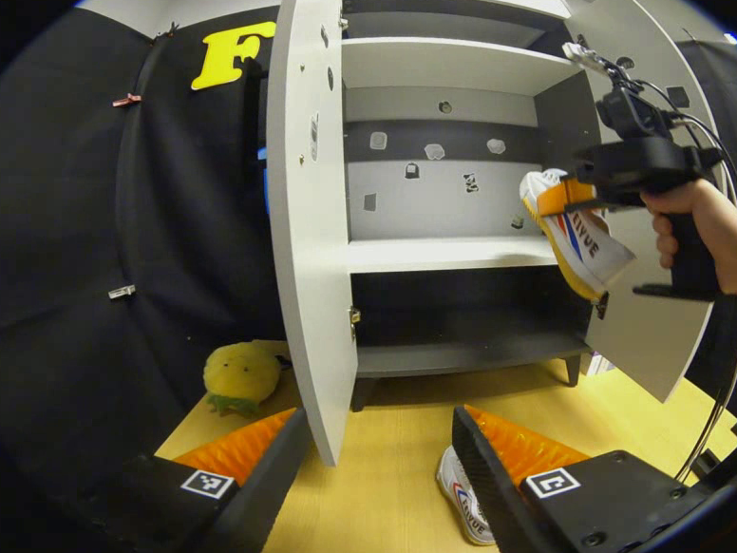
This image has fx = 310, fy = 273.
- What's the distance from my viewpoint to the surface at (x=529, y=283)?
- 0.730m
- What's the distance from my viewpoint to the surface at (x=495, y=385)?
- 0.578m
- What's the distance from my viewpoint to the wooden worktop at pixel (x=381, y=495)?
- 0.333m
- What's the distance from my viewpoint to the yellow plush toy at pixel (x=238, y=376)?
- 0.535m
